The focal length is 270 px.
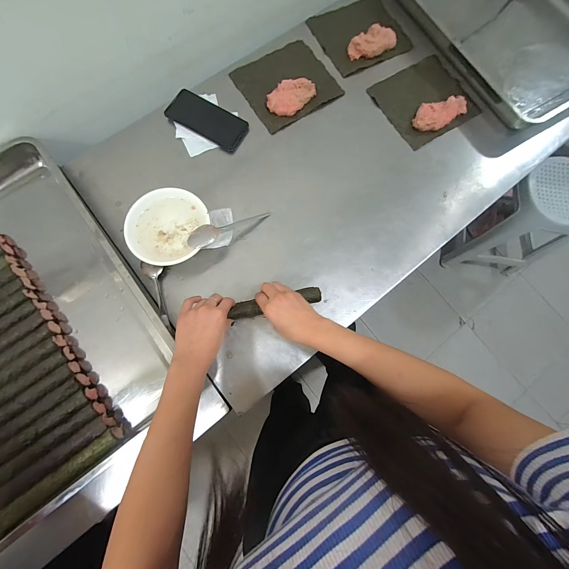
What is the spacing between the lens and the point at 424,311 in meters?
1.305

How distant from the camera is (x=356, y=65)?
1.980 ft

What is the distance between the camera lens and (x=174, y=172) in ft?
1.781

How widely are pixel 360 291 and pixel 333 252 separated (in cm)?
9.4

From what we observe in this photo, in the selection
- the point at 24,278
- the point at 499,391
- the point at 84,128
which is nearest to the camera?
the point at 24,278

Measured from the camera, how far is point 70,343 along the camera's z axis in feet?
1.539

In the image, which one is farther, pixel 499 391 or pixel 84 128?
pixel 499 391

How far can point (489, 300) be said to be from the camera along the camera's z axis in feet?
4.233

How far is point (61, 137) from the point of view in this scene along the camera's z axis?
0.552 metres

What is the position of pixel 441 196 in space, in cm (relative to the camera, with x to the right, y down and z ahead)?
(32.4, -18.3, 55.3)

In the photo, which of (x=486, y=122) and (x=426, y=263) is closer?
(x=486, y=122)

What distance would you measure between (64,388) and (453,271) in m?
1.488

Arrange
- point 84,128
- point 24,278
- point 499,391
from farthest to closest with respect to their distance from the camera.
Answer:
point 499,391 > point 84,128 > point 24,278

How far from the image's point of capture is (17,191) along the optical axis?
0.508 m

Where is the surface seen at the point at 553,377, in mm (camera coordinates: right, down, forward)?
(1241, 430, 1231)

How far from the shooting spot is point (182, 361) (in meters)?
0.354

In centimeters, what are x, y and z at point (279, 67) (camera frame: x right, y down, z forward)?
(-1.1, -48.4, 59.7)

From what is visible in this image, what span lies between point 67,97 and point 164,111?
0.191 m

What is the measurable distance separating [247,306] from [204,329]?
0.100m

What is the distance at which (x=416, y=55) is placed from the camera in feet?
2.039

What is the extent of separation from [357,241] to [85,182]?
55.3 cm

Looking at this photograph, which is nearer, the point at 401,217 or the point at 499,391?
the point at 401,217

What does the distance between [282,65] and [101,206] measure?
1.624 feet
